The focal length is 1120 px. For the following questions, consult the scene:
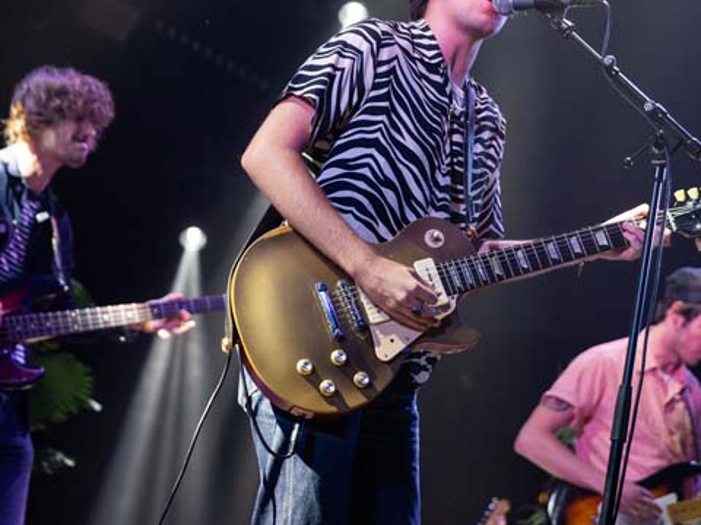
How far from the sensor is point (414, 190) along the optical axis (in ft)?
8.97

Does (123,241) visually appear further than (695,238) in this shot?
Yes

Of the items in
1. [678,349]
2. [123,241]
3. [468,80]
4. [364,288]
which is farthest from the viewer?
[123,241]

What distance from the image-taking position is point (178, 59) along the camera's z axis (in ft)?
25.5

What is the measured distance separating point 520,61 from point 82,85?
424cm

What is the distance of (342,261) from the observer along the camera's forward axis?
2471 millimetres

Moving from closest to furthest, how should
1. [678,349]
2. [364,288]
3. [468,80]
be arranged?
1. [364,288]
2. [468,80]
3. [678,349]

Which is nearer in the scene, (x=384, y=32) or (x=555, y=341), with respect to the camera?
(x=384, y=32)

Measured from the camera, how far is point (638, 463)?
5.61 metres

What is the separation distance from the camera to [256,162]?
2.53 metres

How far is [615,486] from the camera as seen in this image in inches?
96.0

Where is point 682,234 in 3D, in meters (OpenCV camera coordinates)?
(0.96, -0.08, 3.17)

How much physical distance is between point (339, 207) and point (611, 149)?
6.16 meters

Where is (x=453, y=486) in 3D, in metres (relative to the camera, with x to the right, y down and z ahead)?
(0.80, 1.72, 8.70)

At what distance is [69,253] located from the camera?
5.02 metres

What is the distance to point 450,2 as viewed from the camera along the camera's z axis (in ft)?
9.81

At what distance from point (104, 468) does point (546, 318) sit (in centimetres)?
347

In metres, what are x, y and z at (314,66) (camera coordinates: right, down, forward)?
(-0.08, -0.47, 2.64)

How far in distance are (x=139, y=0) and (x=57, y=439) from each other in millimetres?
2941

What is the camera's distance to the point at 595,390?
5709mm

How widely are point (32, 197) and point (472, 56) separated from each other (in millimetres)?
2322

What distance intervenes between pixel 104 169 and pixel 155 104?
576mm

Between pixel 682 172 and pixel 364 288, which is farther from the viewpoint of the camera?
pixel 682 172
